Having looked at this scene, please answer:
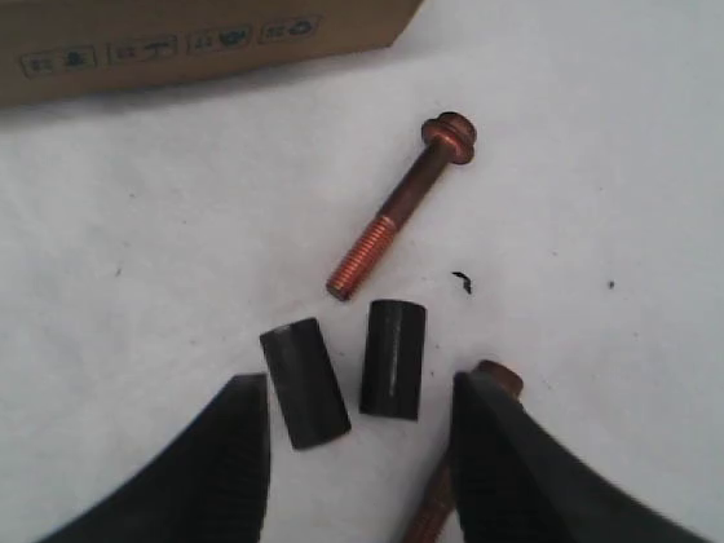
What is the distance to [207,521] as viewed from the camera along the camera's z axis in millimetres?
77

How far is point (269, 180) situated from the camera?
0.672 feet

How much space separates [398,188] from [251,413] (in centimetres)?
12.1

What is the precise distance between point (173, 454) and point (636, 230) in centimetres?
20.8

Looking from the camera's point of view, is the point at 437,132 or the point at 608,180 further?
the point at 608,180

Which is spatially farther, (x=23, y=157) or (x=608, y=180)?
(x=608, y=180)

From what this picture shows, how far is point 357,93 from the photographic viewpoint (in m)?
0.222

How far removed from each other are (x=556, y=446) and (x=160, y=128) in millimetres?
156

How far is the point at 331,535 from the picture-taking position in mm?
187

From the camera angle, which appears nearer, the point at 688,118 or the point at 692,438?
the point at 692,438

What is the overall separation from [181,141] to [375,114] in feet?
0.220

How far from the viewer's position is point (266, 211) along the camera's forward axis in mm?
202

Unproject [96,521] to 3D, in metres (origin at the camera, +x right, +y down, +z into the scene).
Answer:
(-0.030, 0.028, 0.072)

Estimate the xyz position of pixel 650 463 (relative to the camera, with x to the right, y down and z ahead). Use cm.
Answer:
(9.9, 6.6, 22.4)

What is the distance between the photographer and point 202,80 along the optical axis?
0.673ft

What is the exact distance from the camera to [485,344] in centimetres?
21.5

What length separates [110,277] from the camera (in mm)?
184

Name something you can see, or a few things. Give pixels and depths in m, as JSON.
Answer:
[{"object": "cardboard box", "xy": [172, 26], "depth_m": 0.170}, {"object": "copper bolt", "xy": [405, 208], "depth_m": 0.205}]
